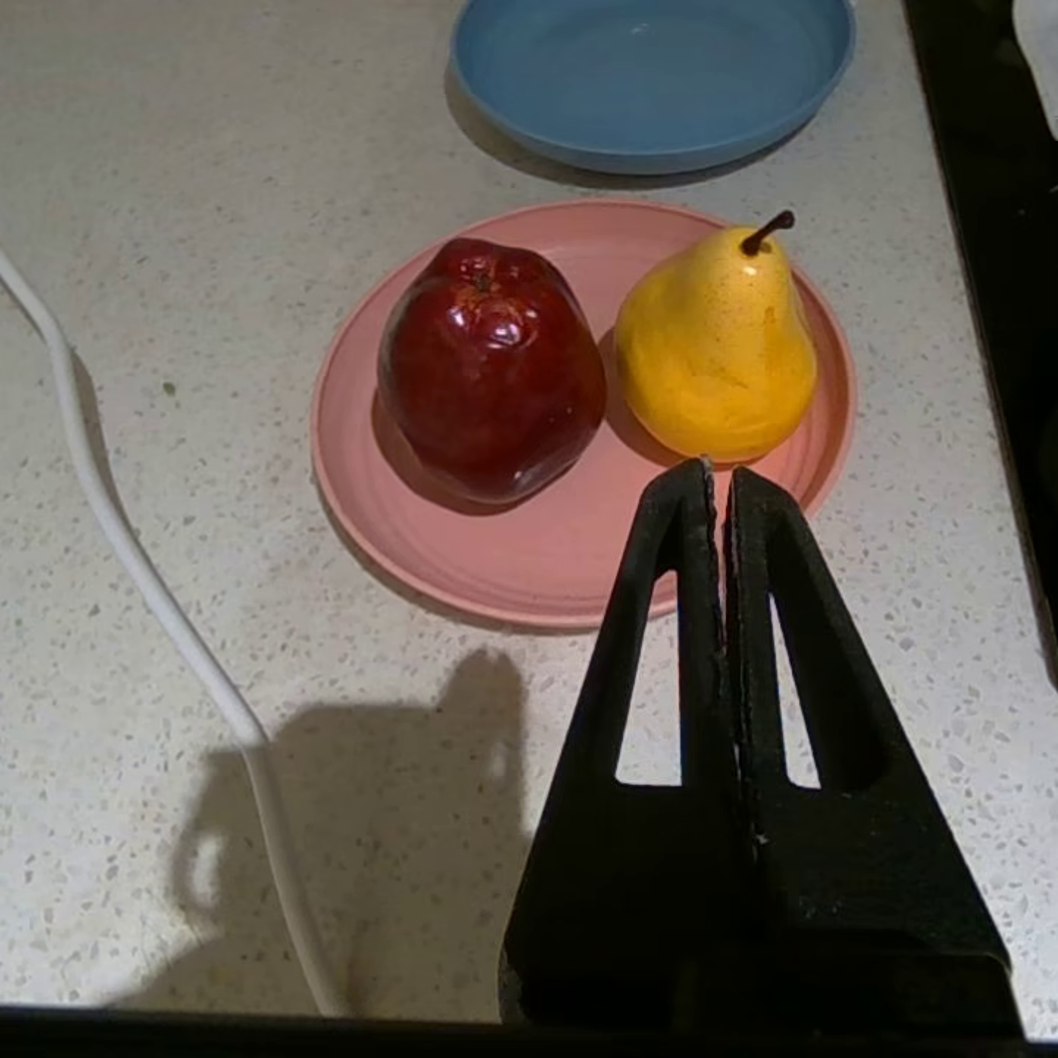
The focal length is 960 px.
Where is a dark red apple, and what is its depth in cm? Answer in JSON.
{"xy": [490, 379], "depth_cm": 28.0}
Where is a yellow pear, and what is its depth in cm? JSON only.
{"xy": [711, 325], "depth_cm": 29.0}
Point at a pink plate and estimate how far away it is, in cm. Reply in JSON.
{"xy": [516, 563], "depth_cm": 32.5}
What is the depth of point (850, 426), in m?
0.334
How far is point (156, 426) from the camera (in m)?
0.369
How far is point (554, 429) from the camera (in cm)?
29.9
